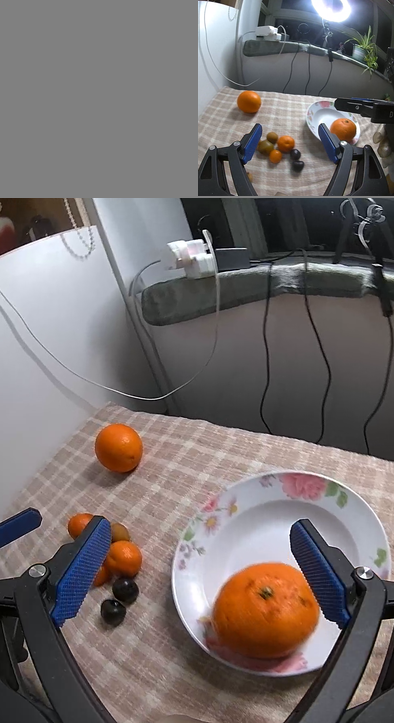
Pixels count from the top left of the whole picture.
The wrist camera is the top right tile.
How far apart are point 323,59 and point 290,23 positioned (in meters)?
0.93

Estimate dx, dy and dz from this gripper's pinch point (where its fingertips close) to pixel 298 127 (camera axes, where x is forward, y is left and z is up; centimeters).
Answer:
(11.8, -1.6, -4.2)

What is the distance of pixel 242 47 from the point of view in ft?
1.20

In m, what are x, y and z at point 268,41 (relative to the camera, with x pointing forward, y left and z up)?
(0.373, 0.126, 0.273)

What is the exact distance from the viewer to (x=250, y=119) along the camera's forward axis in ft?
0.78

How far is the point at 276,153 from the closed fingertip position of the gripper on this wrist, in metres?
0.08

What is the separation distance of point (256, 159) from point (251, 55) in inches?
17.60

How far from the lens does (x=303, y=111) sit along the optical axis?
0.991 ft

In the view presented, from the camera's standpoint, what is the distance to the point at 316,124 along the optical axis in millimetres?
250

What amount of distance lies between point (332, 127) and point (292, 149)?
0.11 meters

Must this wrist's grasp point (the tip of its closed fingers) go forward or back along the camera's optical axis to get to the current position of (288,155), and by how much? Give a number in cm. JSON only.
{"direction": "forward", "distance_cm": 4.4}

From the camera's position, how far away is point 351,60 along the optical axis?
1.422 feet

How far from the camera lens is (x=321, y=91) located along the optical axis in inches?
21.07

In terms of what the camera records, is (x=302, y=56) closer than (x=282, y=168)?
No

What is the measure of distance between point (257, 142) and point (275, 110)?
19.7 cm

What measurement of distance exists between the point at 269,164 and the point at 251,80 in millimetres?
456

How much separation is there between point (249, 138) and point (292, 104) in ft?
0.82

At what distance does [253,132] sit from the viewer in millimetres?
92

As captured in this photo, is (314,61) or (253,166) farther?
(314,61)

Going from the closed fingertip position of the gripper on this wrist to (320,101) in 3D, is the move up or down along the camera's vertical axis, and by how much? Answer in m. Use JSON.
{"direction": "up", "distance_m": 0.025}

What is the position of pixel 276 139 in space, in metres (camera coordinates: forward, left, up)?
(0.193, 0.043, -0.095)

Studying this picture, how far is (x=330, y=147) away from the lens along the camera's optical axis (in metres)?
0.07

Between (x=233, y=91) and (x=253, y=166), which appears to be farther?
(x=233, y=91)

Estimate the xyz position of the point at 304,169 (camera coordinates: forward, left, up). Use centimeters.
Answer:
(15.1, -2.1, -14.8)

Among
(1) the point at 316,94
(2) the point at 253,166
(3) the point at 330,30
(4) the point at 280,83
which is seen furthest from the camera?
(3) the point at 330,30

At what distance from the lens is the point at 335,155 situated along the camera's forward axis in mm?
62

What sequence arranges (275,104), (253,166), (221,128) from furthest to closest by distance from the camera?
(275,104) → (221,128) → (253,166)
